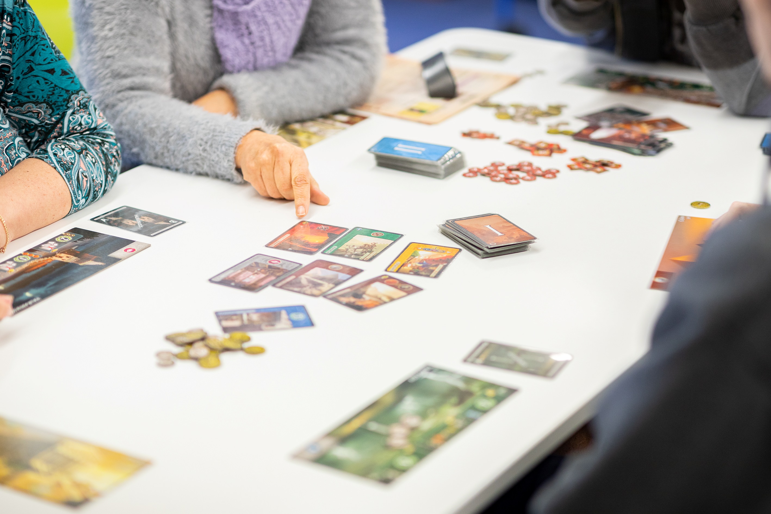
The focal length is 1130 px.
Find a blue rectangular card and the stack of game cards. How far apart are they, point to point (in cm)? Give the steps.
Blue rectangular card: at (263, 319), depth: about 96.3 cm
Stack of game cards: at (487, 235), depth: about 106.7 cm
Gap across the image: about 21.4 cm
Depth gap = 106.7 - 96.3 = 10.4 cm
Distance = sqrt(gap across the image^2 + depth gap^2) = sqrt(21.4^2 + 10.4^2) = 23.8 cm
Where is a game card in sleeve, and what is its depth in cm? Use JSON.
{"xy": [373, 293], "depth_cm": 99.7}
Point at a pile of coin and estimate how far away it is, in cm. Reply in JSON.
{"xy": [205, 347], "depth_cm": 92.5}
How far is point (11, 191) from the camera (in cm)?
110.0
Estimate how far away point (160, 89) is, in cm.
132.0
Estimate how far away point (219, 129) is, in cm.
125.2
